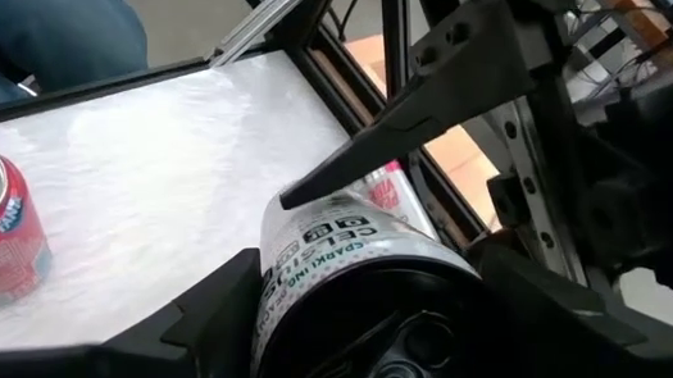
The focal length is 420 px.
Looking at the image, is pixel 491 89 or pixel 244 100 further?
pixel 244 100

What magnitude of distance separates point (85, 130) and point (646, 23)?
1231 mm

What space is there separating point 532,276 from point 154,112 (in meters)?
0.406

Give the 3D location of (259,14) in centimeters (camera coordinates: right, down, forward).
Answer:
(-8.5, -19.3, 46.6)

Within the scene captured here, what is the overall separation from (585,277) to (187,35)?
4.184 ft

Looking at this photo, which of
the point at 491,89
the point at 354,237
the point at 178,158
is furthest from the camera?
the point at 178,158

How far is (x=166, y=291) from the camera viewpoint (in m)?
0.335

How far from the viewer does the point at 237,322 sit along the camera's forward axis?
2.63 inches

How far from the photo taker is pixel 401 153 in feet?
0.399

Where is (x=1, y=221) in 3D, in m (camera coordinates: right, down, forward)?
(-0.176, 0.017, 0.215)

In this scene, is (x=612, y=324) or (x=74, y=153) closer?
(x=612, y=324)

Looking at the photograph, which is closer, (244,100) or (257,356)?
(257,356)

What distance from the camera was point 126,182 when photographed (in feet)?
1.201

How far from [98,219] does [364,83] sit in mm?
339

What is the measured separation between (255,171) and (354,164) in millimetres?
320

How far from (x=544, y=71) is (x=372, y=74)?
1.424ft

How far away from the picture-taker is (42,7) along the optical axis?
467mm

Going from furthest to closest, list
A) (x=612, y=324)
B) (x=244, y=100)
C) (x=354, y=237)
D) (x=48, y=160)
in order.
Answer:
(x=244, y=100) → (x=48, y=160) → (x=354, y=237) → (x=612, y=324)

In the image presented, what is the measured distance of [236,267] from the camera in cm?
8.9

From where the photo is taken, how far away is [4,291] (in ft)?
0.874

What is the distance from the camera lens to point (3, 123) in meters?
0.346

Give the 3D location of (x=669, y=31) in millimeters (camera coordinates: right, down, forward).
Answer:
(799, -377, 1014)

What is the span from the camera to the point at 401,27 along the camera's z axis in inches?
16.42
